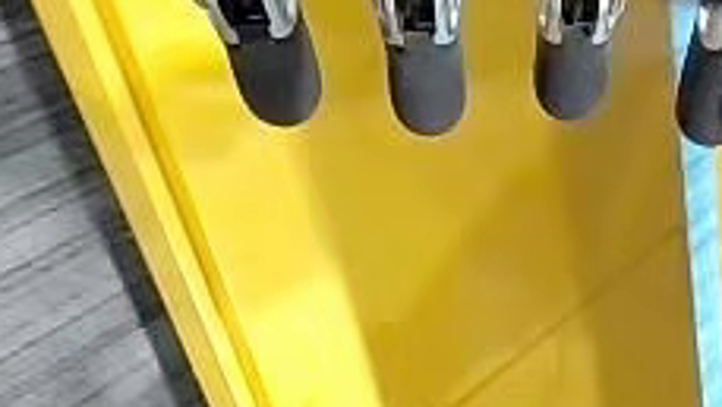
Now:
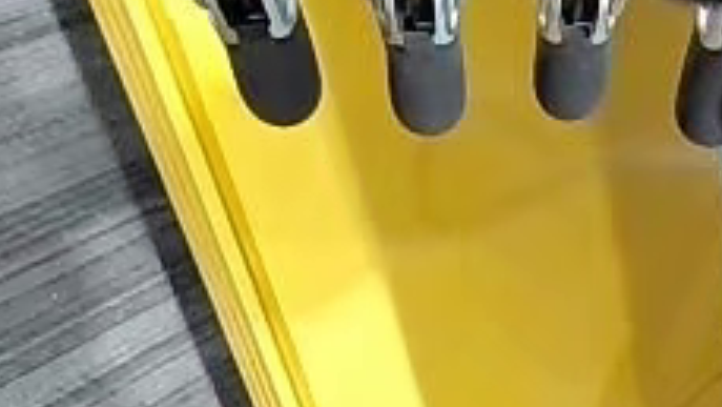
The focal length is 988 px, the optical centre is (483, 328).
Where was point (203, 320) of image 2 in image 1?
[88, 167]
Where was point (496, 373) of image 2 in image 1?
[417, 221]
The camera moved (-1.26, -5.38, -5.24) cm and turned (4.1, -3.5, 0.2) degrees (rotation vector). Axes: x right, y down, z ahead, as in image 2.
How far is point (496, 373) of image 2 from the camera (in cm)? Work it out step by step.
Match in image 1: (417, 221)
Lens distortion: small
With the camera's turn undone = (417, 221) rotated by (-4.1, 3.5, -0.2) degrees = (477, 292)
Disparity in y = 292 - 373 = -81 px
Pixels from centre = 292 - 328 = -36 px
Depth = (focal length * move down - pixels from centre * move ahead) / disparity = (988 * (-5.38) - (-36) * (-5.24)) / (-81) = (-5315.44 - 188.64) / (-81) = -5504.08 / (-81) = 68.0 cm
